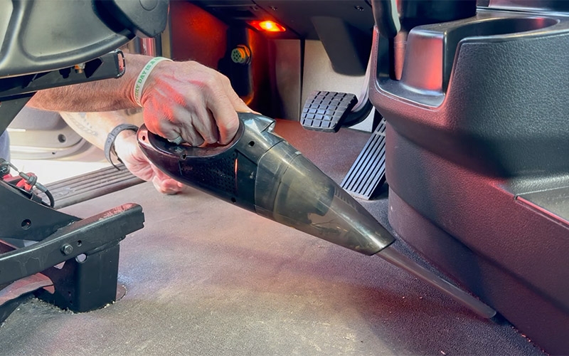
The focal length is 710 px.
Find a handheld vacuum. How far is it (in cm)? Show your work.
Position in the image: (285, 193)
Edges: (140, 127), (493, 310)
Span in pixels = √((493 − 140)² + (310 − 127)²) = 398 px
True span ≈ 43.5 cm
Distance = focal length × true span / span in pixels = 710 × 43.5 / 398 = 77.6 cm
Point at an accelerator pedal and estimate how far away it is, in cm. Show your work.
Position in the image: (368, 166)
Edges: (357, 196), (385, 119)
Span in pixels = √((385 − 357)² + (196 − 119)²) = 82 px
True span ≈ 13.3 cm
Distance = focal length × true span / span in pixels = 710 × 13.3 / 82 = 115.2 cm
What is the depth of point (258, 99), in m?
1.62
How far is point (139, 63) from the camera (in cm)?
81.7
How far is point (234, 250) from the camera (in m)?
0.94
